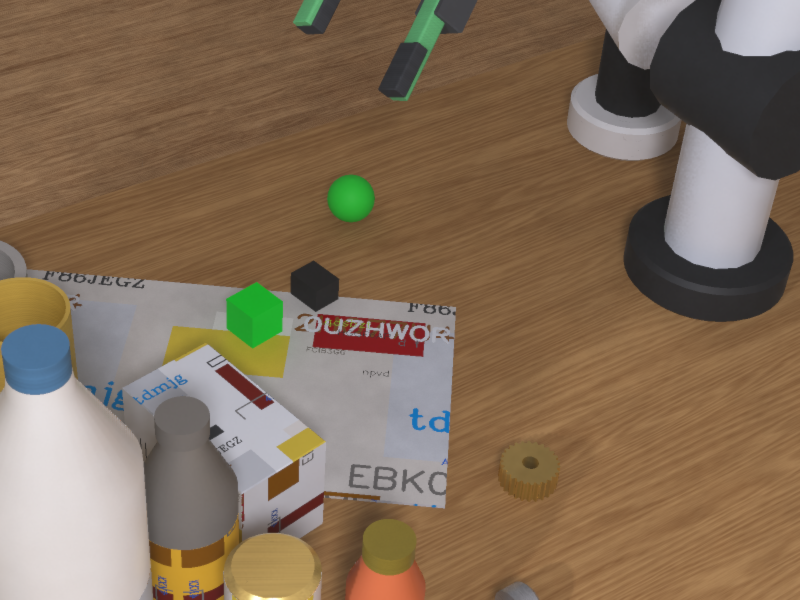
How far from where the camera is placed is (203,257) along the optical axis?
4.021 ft

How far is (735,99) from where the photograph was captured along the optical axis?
1.083 meters

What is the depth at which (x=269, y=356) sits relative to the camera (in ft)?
3.732

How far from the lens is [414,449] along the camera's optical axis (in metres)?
1.073

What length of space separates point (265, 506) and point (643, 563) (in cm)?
25.7

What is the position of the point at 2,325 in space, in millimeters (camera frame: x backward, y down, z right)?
(-1083, 18, -284)

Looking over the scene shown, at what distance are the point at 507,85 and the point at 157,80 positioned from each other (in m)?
1.593

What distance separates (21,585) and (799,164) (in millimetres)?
674

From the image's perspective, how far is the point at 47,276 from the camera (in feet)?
3.911

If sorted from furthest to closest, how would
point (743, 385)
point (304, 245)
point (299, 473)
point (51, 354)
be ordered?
1. point (304, 245)
2. point (743, 385)
3. point (299, 473)
4. point (51, 354)

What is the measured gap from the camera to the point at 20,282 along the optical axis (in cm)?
106.5

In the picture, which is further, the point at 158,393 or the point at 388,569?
the point at 158,393

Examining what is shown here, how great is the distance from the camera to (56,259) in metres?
1.212

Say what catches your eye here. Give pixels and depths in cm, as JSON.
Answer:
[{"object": "gear", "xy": [529, 471], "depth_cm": 104.3}, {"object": "cube", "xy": [254, 315], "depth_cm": 112.6}]

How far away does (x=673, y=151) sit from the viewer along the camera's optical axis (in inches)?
54.45

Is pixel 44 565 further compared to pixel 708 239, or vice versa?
pixel 708 239

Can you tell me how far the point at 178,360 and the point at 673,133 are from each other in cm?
56.3

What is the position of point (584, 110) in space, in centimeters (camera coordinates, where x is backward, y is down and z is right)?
(-136.2, -17.0, 16.6)
